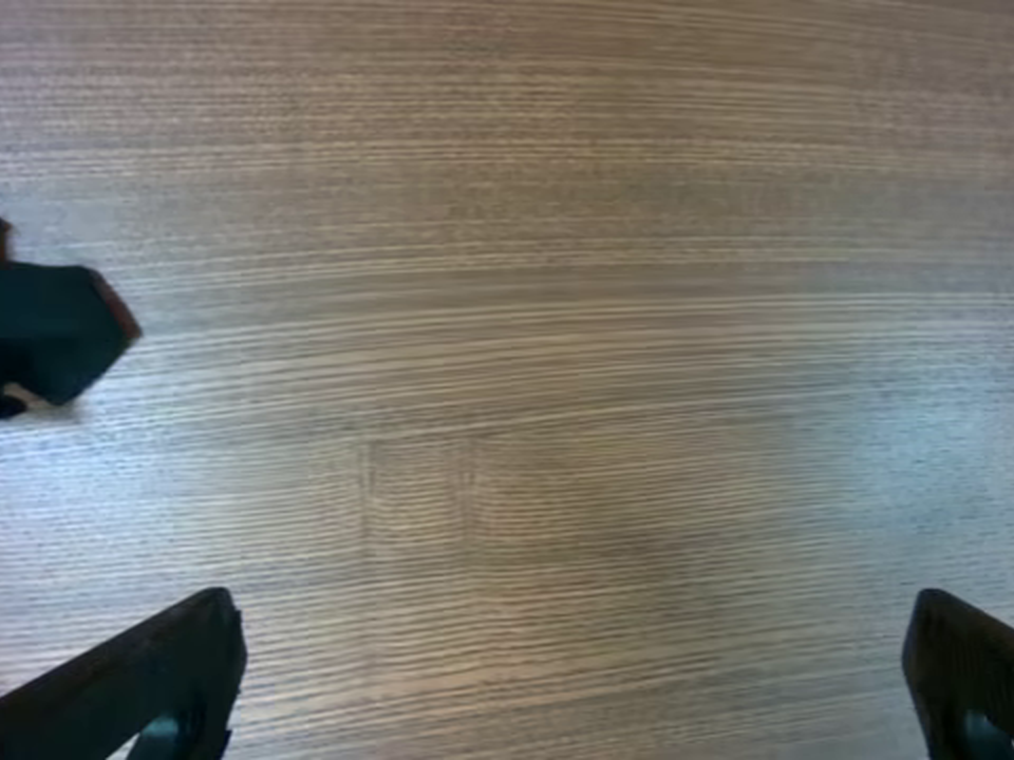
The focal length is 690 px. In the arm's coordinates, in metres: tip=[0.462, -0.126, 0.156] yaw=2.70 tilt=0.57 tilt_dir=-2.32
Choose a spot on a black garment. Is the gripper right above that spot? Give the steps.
Black garment: pixel (9, 324)
Going straight down, the gripper lands at: (490, 508)
Error right in the image ≈ -0.154 m
Error up in the image ≈ 0.059 m
Image right, in the arm's axes = (cos(yaw), sin(yaw)) = (cos(2.70), sin(2.70)) = (-0.904, 0.427)
Image up, in the arm's axes = (-sin(yaw), cos(yaw)) = (-0.427, -0.904)
Move = error right × image right + error up × image up = -0.154 × (-0.904, 0.427) + 0.059 × (-0.427, -0.904) = (0.114, -0.119) m
Target = tip + move = (0.462, -0.126) + (0.114, -0.119) = (0.576, -0.245) m
Distance to move = √(0.114² + (-0.119)²) = 0.165 m
Lined up (within 0.02 m)? 0.165 ≥ 0.02, so no
